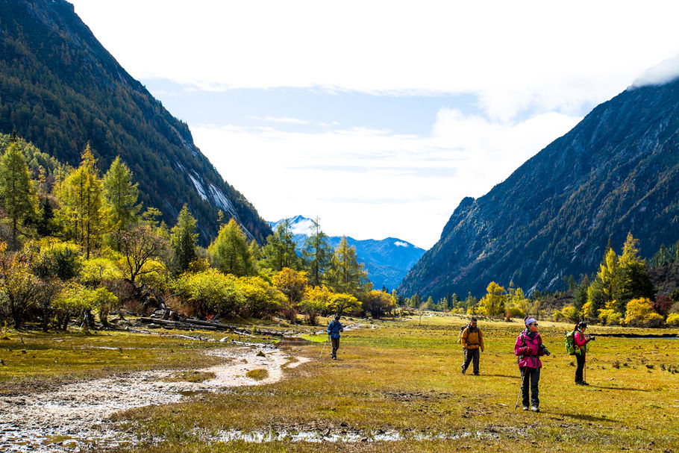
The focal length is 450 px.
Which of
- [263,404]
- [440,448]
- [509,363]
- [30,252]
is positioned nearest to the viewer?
[440,448]

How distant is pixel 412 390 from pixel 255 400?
6.20 m

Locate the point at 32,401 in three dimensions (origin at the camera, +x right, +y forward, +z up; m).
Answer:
(-8.64, 12.59, -4.93)

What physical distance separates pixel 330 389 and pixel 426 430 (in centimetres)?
618

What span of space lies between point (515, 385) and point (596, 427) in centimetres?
681

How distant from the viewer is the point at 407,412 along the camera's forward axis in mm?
13312

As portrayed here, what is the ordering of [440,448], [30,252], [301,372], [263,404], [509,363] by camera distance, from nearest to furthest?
[440,448]
[263,404]
[301,372]
[509,363]
[30,252]

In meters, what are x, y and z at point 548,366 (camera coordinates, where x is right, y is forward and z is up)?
(11.91, 25.45, -7.98)

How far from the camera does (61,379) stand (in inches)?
616

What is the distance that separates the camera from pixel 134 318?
42.2 m

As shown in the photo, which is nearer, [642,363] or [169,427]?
[169,427]

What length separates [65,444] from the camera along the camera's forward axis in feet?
31.1

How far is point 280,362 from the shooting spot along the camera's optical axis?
25156 millimetres

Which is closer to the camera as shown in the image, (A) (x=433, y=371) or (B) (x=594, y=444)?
(B) (x=594, y=444)

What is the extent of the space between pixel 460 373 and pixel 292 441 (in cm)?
1405

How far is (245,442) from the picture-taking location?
10.1 m

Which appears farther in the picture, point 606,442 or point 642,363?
point 642,363

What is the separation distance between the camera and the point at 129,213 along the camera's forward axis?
235 feet

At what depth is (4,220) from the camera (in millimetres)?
59844

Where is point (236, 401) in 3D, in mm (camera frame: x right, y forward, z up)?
(-3261, 14219, -5549)

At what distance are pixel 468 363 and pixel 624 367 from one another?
1062cm

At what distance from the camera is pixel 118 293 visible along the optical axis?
4712 centimetres

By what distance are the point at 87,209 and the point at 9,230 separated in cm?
1086
